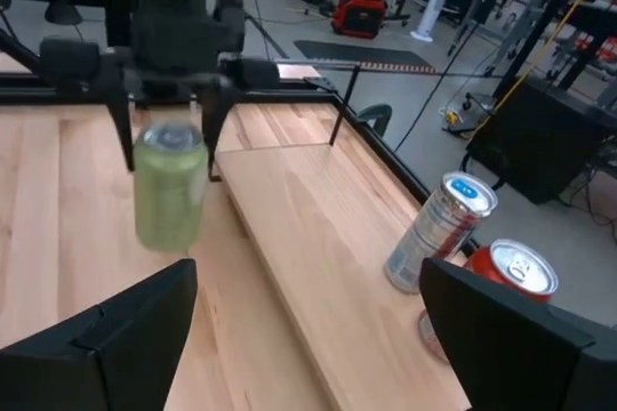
1. which direction should the gripper slide sideways so it gets closer to the green can at column 170, row 150?
left
2. Starting at the green can at column 170, row 150 in the picture, would you move down or up to reach the red can at column 507, row 263?
down
3. Can you tell me if the green can at column 170, row 150 is right or left of the red can at column 507, row 263 in this shot?
left
